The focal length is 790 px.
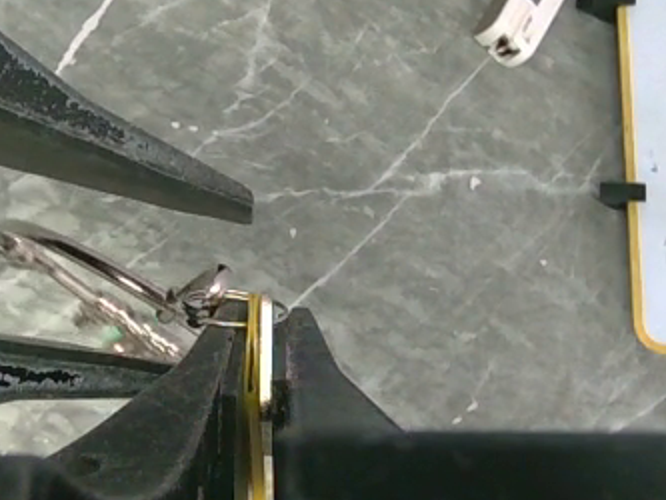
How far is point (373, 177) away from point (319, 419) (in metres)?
0.42

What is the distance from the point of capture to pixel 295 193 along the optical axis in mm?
475

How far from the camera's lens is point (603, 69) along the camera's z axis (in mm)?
605

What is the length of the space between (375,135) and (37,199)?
21.3 centimetres

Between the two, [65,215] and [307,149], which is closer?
[65,215]

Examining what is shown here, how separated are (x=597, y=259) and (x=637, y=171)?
69mm

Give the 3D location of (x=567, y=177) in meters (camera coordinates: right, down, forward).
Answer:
(0.169, -0.053, 0.576)

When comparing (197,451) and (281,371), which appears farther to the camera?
(281,371)

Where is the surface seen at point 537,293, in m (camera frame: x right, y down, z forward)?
(0.140, 0.029, 0.550)

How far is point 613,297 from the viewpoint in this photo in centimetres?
58.2

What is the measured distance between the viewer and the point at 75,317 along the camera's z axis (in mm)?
407

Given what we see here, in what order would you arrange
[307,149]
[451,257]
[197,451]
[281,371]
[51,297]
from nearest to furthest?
[197,451] < [281,371] < [51,297] < [307,149] < [451,257]

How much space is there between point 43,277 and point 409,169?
9.39 inches

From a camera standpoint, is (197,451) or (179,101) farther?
(179,101)

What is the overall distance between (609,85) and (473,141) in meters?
0.14

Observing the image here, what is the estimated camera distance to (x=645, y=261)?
56.3 cm

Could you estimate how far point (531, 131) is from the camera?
566 millimetres

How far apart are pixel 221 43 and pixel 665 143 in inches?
12.81

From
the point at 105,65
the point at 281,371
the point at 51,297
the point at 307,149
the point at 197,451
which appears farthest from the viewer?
the point at 307,149

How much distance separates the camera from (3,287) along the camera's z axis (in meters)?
0.39

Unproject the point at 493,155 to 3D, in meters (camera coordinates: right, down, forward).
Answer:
(0.110, -0.066, 0.548)

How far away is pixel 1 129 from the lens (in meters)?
0.13

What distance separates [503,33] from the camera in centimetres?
53.1
